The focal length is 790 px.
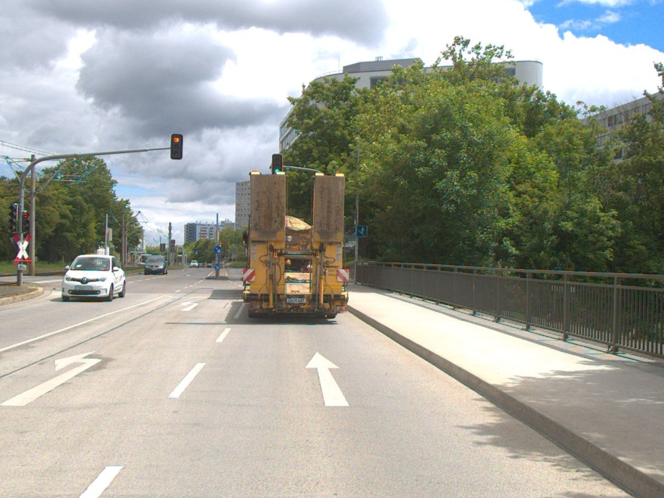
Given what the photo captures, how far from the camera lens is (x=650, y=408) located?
7681mm

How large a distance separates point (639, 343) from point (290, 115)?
45.1m

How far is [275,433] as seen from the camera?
712 cm

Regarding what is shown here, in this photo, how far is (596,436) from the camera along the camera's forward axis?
643 cm

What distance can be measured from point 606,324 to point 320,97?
143ft

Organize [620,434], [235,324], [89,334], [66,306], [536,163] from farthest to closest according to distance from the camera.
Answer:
[536,163] > [66,306] > [235,324] > [89,334] > [620,434]

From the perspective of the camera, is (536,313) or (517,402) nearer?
(517,402)

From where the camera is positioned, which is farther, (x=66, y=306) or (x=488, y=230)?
(x=488, y=230)

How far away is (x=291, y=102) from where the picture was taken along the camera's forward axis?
180 feet

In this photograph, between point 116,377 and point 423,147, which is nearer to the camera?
point 116,377

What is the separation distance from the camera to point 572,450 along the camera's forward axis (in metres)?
6.65

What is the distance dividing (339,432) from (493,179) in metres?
30.8

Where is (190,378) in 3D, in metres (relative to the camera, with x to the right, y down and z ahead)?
(-1.82, 1.59, 10.13)

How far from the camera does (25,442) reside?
6620 millimetres

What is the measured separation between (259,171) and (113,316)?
18.7ft

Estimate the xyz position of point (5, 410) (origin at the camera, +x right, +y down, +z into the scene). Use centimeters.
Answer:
(-334, 158, 804)

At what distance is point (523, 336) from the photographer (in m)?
15.1

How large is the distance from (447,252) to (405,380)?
27128 millimetres

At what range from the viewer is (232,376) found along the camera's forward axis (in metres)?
10.5

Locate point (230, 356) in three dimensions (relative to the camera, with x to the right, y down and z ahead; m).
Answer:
(-1.63, 1.63, 12.64)

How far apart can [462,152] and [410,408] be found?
26532 mm

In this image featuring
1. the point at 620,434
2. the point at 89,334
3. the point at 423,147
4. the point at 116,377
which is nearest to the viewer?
the point at 620,434

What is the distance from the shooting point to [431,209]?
35.1m
